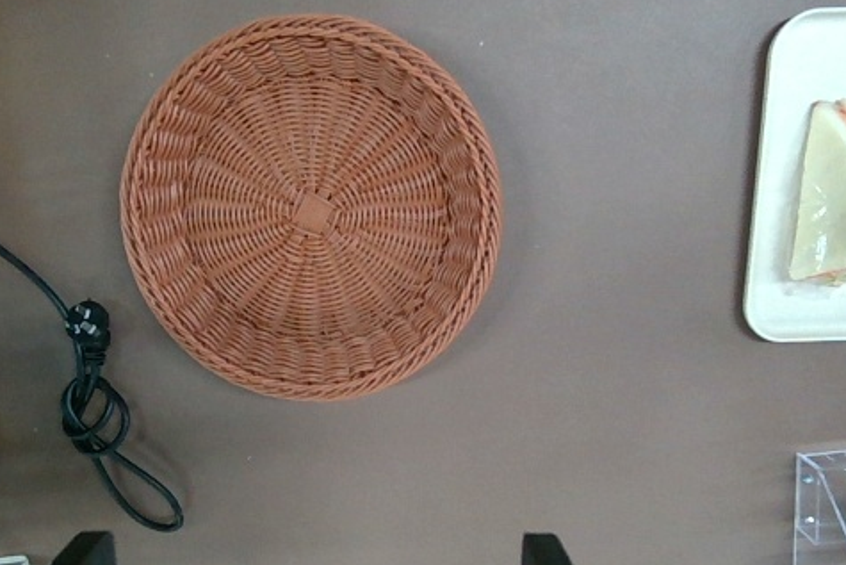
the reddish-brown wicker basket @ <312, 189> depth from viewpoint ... 56.0 cm
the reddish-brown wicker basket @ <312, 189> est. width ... 28.9 cm
